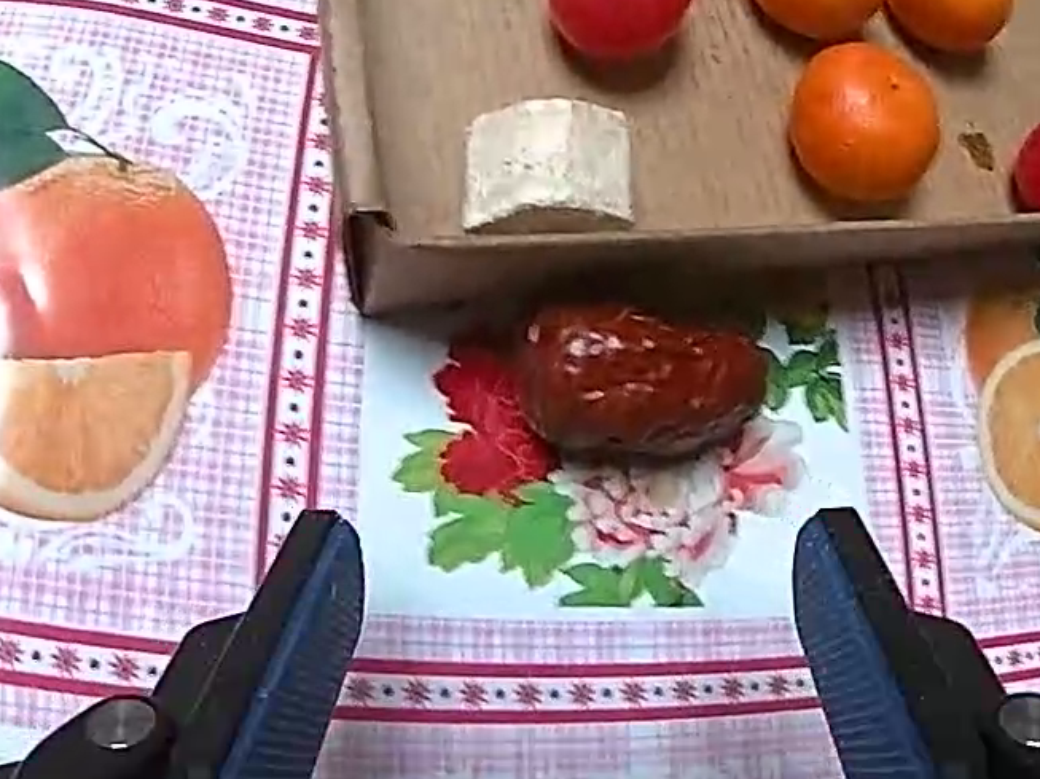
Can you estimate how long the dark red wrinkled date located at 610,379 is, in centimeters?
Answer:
4.3
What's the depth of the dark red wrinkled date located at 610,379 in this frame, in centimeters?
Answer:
15.6
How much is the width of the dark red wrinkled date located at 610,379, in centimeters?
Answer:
2.3
